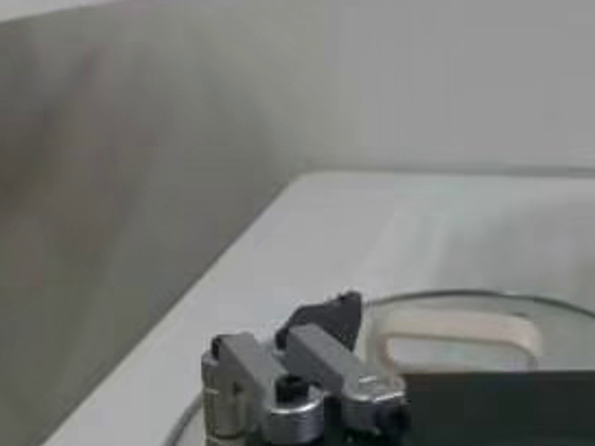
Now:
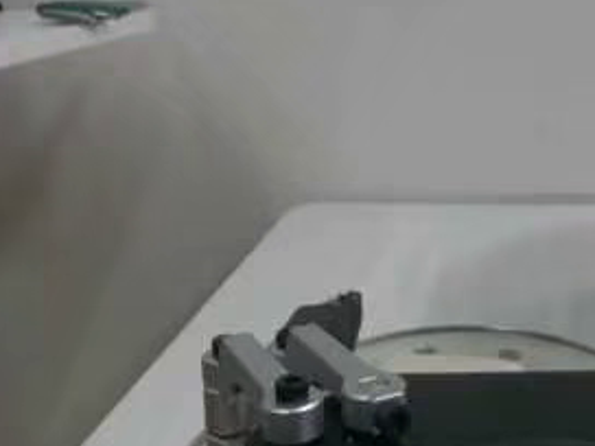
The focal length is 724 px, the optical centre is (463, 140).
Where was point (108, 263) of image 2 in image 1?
[117, 227]
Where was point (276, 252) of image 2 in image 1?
[285, 217]
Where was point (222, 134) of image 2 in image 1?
[233, 100]
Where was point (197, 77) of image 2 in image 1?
[210, 43]
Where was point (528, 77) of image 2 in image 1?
[541, 49]
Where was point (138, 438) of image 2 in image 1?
[147, 388]
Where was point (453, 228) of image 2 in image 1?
[462, 198]
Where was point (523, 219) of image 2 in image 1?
[533, 192]
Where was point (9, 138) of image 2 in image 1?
[22, 101]
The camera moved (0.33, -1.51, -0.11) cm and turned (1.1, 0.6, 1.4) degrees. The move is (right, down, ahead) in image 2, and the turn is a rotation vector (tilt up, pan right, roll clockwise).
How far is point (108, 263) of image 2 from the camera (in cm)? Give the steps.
Match in image 1: (117, 227)
Lens distortion: small
Corrected for the turn = (117, 227) rotated by (-1.1, -0.6, -1.4) degrees = (109, 250)
Shift in y = 250 − 263 = -13 px
Pixels from centre = 250 − 140 = 110 px
Depth = (focal length × move down − pixels from centre × move ahead) / shift = (724 × (-1.51) − 110 × (-0.11)) / (-13) = (-1093.24 − (-12.1)) / (-13) = -1081.14 / (-13) = 83.2 cm
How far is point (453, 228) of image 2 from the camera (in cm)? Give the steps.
Match in image 1: (462, 198)
Lens distortion: small
Corrected for the turn = (462, 198) rotated by (-1.1, -0.6, -1.4) degrees = (456, 212)
Shift in y = 212 − 228 = -16 px
Pixels from centre = 212 − 140 = 72 px
Depth = (focal length × move down − pixels from centre × move ahead) / shift = (724 × (-1.51) − 72 × (-0.11)) / (-16) = (-1093.24 − (-7.92)) / (-16) = -1085.32 / (-16) = 67.8 cm
